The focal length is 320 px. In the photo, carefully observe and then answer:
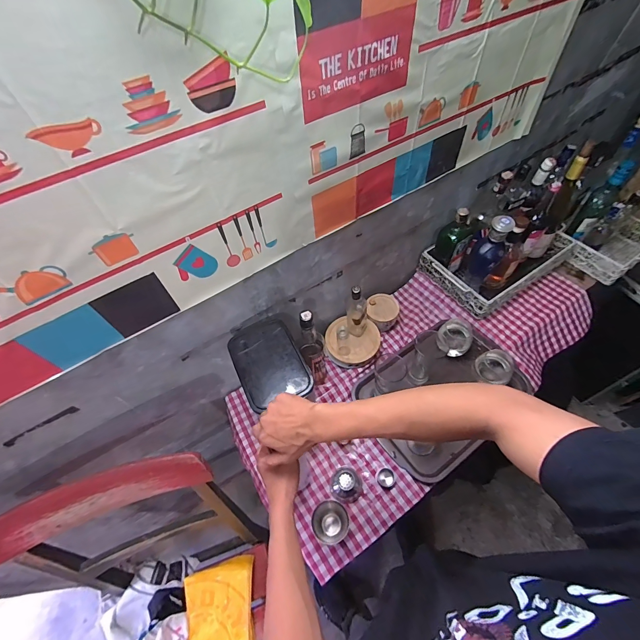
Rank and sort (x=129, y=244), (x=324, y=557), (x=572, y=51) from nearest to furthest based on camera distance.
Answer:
(x=129, y=244) < (x=324, y=557) < (x=572, y=51)

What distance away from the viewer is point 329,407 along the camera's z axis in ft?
1.434

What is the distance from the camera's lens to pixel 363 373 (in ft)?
2.895

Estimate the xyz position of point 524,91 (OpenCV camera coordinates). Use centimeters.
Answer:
(48.3, -53.9, 75.8)

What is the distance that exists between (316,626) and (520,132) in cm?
112.3

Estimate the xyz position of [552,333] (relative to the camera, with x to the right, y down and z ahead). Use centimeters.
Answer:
(66.8, 3.9, 92.0)

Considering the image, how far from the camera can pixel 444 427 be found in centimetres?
37.0

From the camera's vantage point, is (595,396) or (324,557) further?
(595,396)

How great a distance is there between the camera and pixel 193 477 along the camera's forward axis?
65.1cm

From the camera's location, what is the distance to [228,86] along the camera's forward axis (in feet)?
1.348

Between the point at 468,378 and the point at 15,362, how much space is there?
3.061 ft

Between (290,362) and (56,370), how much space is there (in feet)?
1.300

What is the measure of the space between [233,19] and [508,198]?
0.815 metres

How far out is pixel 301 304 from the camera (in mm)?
808

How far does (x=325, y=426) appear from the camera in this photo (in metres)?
0.431

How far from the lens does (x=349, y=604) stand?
3.575 feet

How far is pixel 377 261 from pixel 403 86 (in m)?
0.416

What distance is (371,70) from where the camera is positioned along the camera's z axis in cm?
50.7

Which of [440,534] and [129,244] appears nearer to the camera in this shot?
[129,244]

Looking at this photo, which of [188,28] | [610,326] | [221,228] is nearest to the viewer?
[188,28]

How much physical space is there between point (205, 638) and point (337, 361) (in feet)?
2.423

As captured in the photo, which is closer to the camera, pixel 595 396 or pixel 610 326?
pixel 610 326

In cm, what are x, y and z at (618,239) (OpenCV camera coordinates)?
(96.6, -26.1, 103.8)
